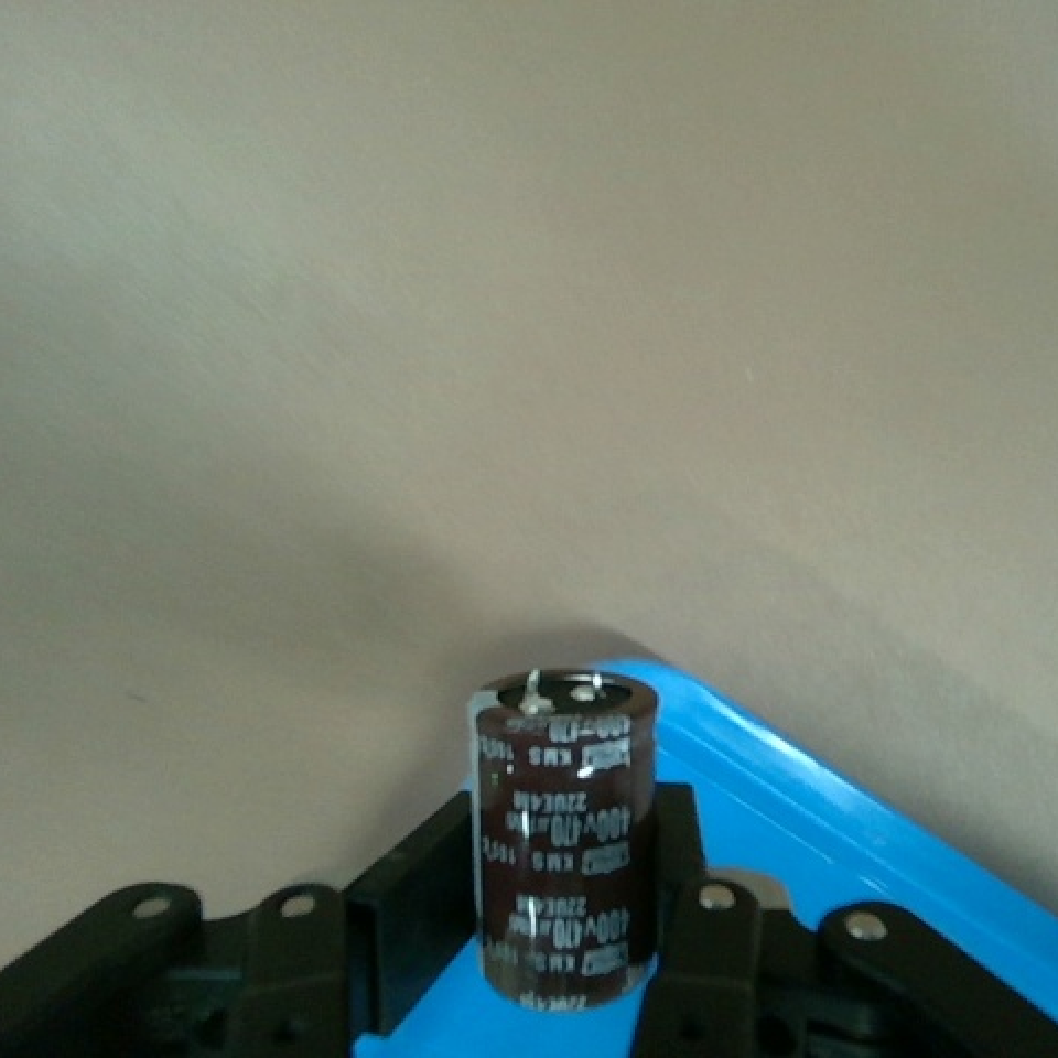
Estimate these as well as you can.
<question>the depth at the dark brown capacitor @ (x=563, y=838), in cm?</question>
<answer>I'd say 12.7 centimeters.</answer>
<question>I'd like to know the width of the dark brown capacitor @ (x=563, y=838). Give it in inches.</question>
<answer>Just about 1.1 inches.</answer>
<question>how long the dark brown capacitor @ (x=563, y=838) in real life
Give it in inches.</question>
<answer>around 2.0 inches</answer>
